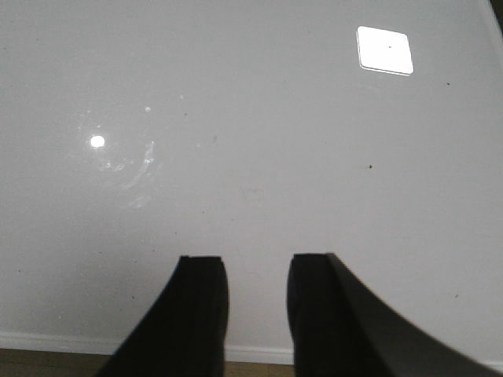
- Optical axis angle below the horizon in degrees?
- 62 deg
